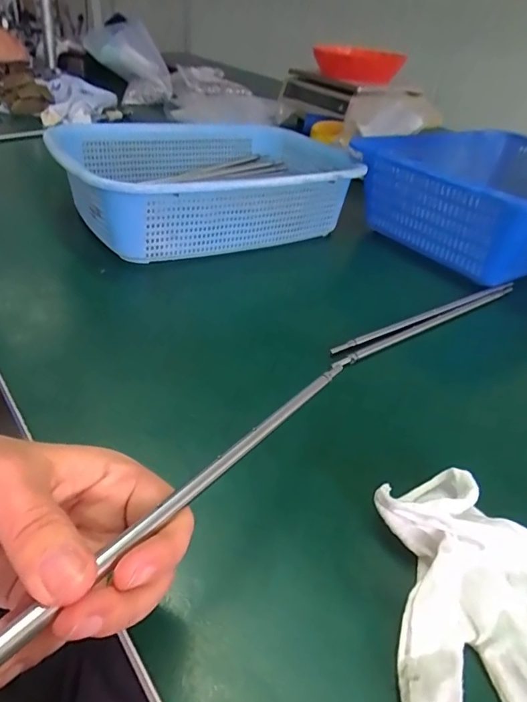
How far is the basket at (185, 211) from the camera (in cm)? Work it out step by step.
Opposite edges: (62, 168), (366, 168)
Real size ≈ 36.7 cm
Apparent size = 366 - 62 = 304 px
Focal length ≈ 480 px
Distance from the camera = focal length × real size / apparent size = 480 × 36.7 / 304 = 57.9 cm
